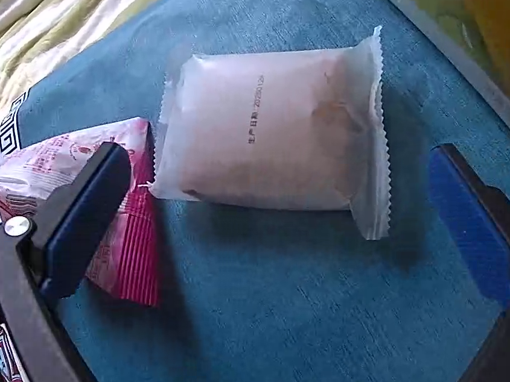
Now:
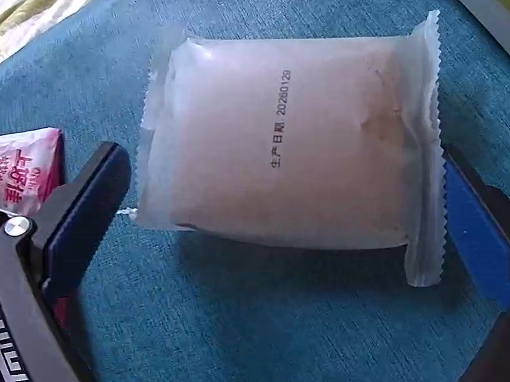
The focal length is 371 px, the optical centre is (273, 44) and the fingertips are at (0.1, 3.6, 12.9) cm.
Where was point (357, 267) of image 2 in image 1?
[320, 223]
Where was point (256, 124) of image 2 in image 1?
[239, 114]
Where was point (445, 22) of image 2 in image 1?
[393, 33]
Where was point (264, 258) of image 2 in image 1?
[250, 217]
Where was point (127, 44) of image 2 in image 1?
[146, 62]
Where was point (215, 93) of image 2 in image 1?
[211, 94]
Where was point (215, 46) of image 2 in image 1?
[212, 59]
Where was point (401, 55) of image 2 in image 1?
[348, 61]
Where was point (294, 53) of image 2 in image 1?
[268, 63]
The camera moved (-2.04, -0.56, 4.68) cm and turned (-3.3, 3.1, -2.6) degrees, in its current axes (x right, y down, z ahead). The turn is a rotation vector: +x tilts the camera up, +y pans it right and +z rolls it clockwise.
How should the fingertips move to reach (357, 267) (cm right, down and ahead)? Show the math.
Same point in image 1: (320, 223)
Lens distortion: too large to triangulate
Depth ≈ 11.0 cm
Right of the camera ≈ 2.9 cm
Down from the camera ≈ 7.8 cm
Offset = (right, down, depth) - fingertips = (2.9, 7.8, 11.0) - (0.1, 3.6, 12.9) = (2.8, 4.2, -1.9) cm
Would the fingertips close on that exact spot? no
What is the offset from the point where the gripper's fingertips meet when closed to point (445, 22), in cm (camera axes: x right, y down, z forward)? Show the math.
Same point in image 1: (393, 33)
Lens distortion: too large to triangulate
Depth ≈ 15.0 cm
Right of the camera ≈ 7.5 cm
Down from the camera ≈ -0.9 cm
Offset = (right, down, depth) - fingertips = (7.5, -0.9, 15.0) - (0.1, 3.6, 12.9) = (7.4, -4.5, 2.1) cm
Would the fingertips close on that exact spot? no
